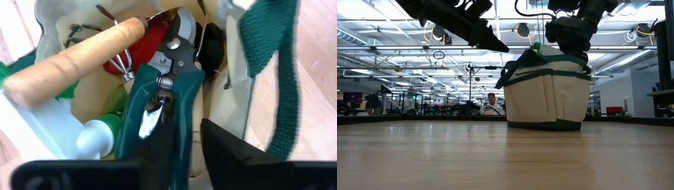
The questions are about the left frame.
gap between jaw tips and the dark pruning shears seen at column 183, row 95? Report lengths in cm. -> Close to 1.9 cm.
